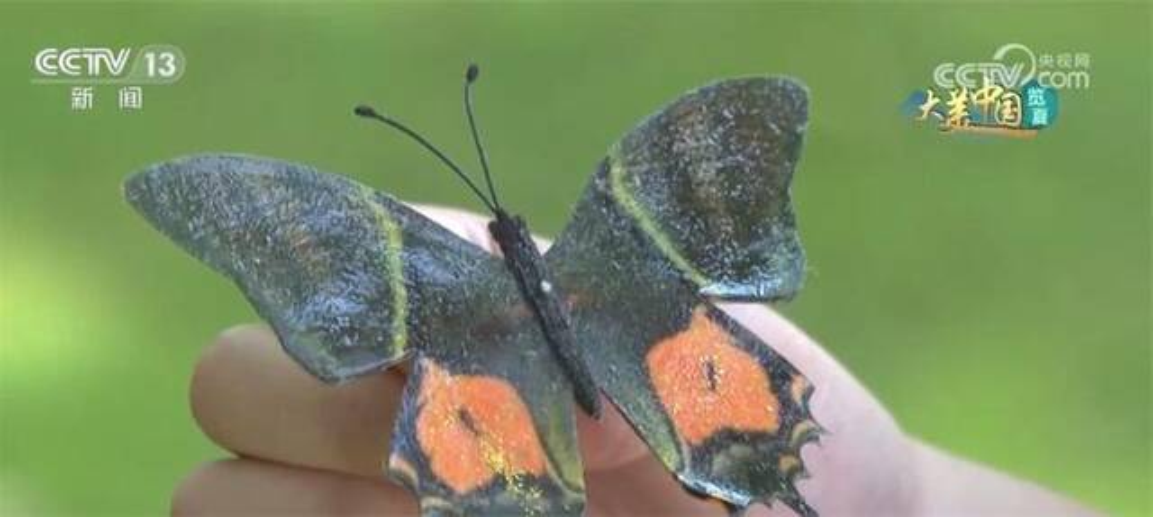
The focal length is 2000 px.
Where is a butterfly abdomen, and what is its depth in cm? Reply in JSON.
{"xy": [544, 303], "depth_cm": 26.6}
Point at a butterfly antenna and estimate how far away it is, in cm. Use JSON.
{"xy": [474, 132], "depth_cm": 29.0}
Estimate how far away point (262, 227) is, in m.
0.261
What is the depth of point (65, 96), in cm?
34.0
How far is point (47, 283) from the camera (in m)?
0.340
